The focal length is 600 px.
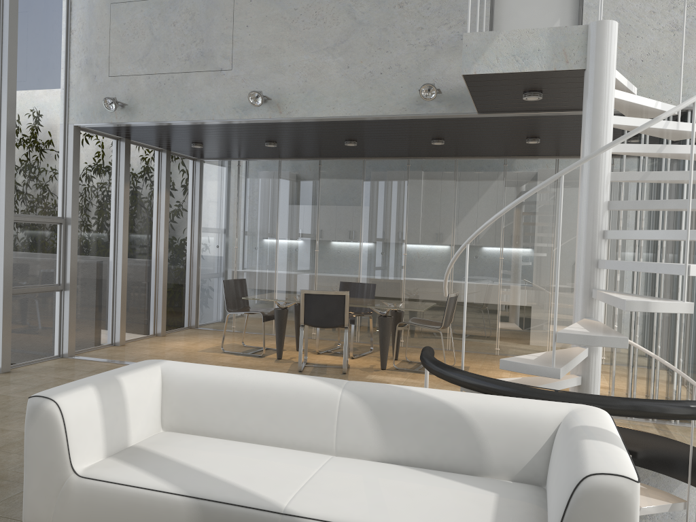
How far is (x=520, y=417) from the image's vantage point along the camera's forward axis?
2827 millimetres

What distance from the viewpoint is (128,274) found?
26.7 feet

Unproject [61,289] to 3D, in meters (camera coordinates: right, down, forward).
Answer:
(-3.30, 0.32, 6.94)

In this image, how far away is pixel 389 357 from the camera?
775cm

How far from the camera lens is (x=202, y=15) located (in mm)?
6394

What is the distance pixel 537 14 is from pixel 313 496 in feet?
15.5

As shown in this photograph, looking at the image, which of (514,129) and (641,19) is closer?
(641,19)

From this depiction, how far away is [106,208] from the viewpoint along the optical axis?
25.1ft

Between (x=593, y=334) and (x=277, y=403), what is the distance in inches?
68.5

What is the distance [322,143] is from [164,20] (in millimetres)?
2288

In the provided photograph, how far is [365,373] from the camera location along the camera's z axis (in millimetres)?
6752

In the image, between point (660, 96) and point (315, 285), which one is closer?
point (660, 96)

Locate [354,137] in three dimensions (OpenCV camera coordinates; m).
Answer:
(0.08, -1.45, 7.09)

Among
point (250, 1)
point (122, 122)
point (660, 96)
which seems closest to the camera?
point (660, 96)

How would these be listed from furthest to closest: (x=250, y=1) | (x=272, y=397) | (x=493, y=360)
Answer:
1. (x=493, y=360)
2. (x=250, y=1)
3. (x=272, y=397)

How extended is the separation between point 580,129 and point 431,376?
3.05 m

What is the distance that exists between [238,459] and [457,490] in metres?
1.04

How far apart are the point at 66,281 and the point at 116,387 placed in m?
4.43

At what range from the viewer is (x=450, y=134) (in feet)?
21.8

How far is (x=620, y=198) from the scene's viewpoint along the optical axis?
214 inches

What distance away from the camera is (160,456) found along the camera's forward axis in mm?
2903

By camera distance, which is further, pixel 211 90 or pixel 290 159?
pixel 290 159

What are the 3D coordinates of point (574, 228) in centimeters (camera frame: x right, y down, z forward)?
(298, -42, 793)
